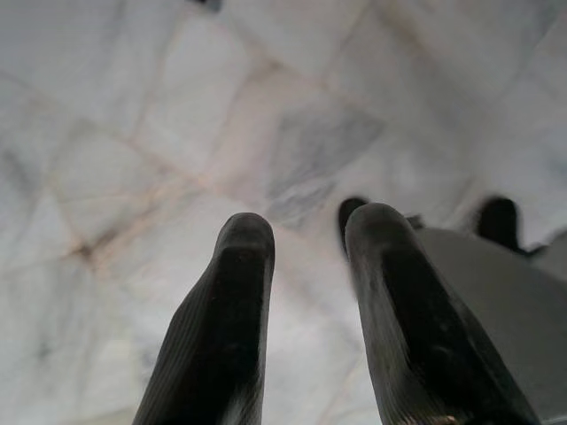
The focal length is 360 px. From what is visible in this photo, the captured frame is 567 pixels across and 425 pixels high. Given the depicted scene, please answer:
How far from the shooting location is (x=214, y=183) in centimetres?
63.7

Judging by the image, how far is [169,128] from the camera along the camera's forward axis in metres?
0.636

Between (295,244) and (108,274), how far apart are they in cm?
34.7

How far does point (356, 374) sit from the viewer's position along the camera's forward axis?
0.650 metres

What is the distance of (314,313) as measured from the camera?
64.3cm

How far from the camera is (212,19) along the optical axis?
627 millimetres

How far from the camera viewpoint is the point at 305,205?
63.2 cm

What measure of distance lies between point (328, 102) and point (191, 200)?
29.4 cm

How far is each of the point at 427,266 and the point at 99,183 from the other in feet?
2.255

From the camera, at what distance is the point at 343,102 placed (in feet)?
2.033

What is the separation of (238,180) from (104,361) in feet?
1.394

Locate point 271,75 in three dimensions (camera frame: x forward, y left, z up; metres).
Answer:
(0.621, 0.026, 0.235)

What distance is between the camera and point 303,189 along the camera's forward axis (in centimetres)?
63.1

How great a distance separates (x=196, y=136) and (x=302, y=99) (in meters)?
0.197

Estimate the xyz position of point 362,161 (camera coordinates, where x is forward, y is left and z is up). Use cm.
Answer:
(62.4, -13.2, 8.7)

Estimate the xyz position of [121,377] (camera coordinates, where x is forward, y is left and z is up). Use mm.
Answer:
(671, 308, -311)

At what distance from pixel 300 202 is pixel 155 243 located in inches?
10.69

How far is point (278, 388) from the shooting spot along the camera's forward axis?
656 millimetres
